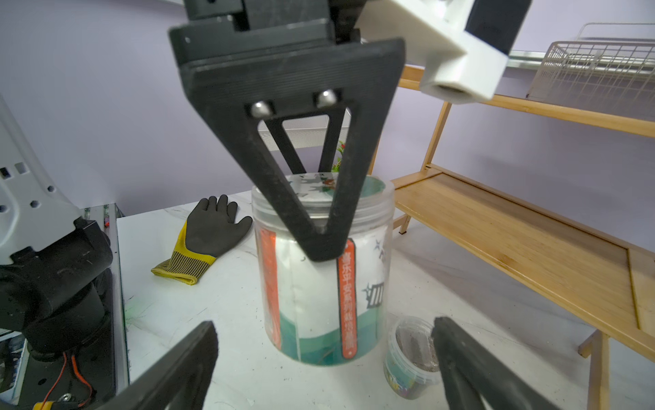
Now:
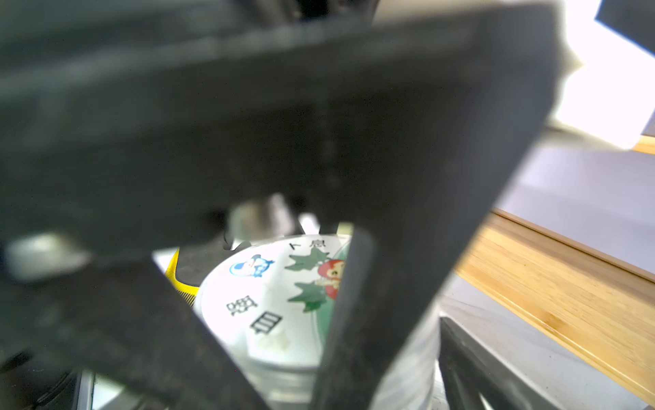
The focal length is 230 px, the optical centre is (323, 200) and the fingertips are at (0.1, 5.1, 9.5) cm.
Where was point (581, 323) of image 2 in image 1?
[528, 262]
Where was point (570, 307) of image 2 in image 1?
[522, 252]
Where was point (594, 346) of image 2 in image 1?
[534, 275]
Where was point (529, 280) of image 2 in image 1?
[493, 233]
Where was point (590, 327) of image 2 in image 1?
[534, 264]
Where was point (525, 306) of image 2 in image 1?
[486, 250]
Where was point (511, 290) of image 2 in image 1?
[477, 240]
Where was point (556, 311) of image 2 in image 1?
[510, 254]
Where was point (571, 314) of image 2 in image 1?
[521, 256]
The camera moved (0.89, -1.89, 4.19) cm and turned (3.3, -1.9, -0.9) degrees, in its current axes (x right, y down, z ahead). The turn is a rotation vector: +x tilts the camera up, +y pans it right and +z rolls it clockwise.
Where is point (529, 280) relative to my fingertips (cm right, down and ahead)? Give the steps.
Match in image 1: (493, 233)
Lens distortion: small, but non-square pixels can throw off triangulation
Depth by eye ≈ 24.5 cm
Right of the camera ≈ 22.0 cm
Down from the camera ≈ 8.0 cm
From the fingertips = (right, down, depth) - fingertips = (22.0, 8.0, 24.5) - (0.1, 5.1, 9.5) = (21.9, 2.9, 15.0) cm
Between the fingers? no
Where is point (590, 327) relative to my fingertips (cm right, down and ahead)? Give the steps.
Match in image 1: (534, 264)
Lens distortion: small, but non-square pixels can throw off triangulation
Depth by eye ≈ 20.0 cm
Right of the camera ≈ 23.2 cm
Down from the camera ≈ 10.4 cm
From the fingertips = (right, down, depth) - fingertips = (23.2, 10.4, 20.0) - (0.1, 5.1, 9.5) = (23.1, 5.3, 10.5) cm
Between the fingers? no
